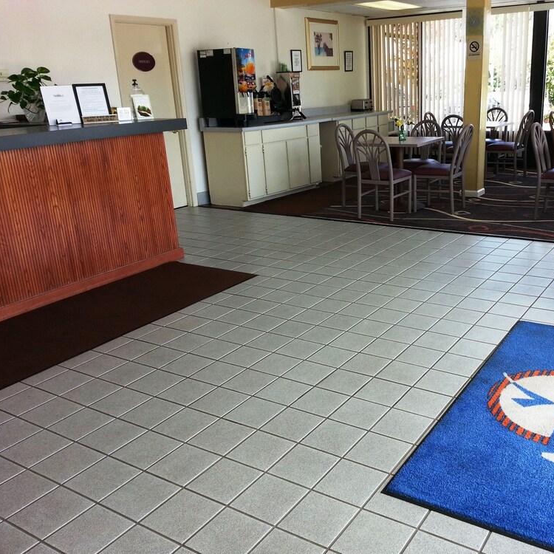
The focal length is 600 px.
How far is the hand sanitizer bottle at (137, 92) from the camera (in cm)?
511.3
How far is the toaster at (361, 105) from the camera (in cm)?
954.7
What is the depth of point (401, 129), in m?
6.918
